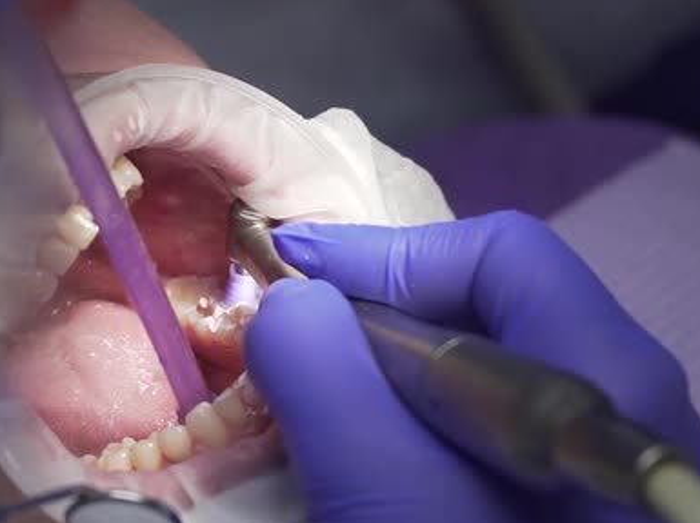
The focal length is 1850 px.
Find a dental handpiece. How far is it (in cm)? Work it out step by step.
Location: (486, 391)
Opposite edges: (228, 246), (642, 485)
Apparent span = sqrt((642 - 228)^2 + (485 - 246)^2) = 478 px
Actual span: about 9.5 cm
Depth = focal length * actual span / apparent span = 1850 * 9.5 / 478 = 36.8 cm
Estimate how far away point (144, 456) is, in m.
0.45
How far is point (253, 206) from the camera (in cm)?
46.7
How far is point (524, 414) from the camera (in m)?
0.36
